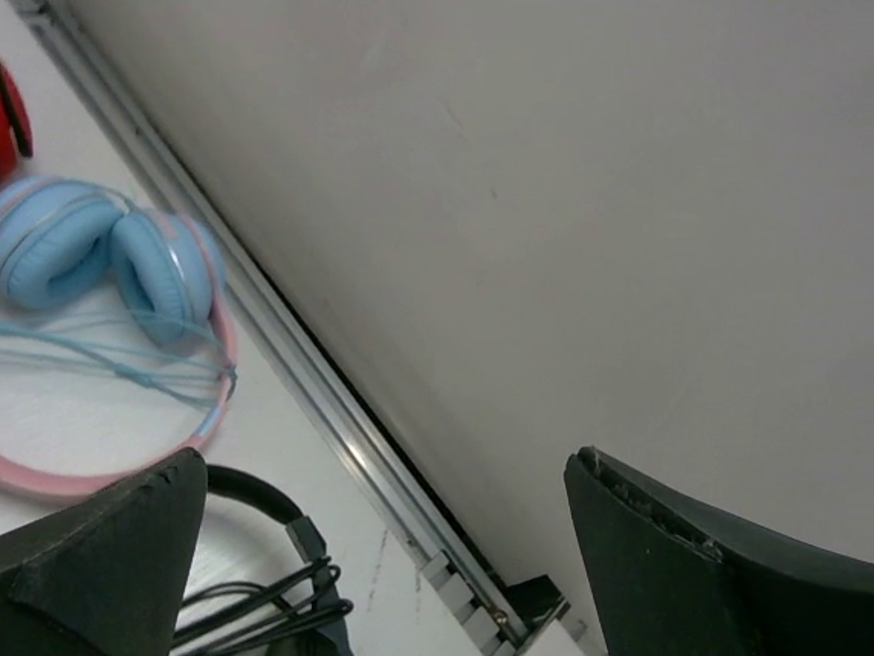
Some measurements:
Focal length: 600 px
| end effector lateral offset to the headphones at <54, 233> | left: 18.7 cm |
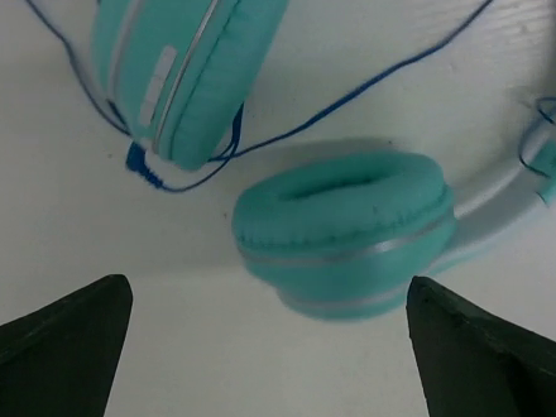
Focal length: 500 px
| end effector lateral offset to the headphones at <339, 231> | right: 2.5 cm |
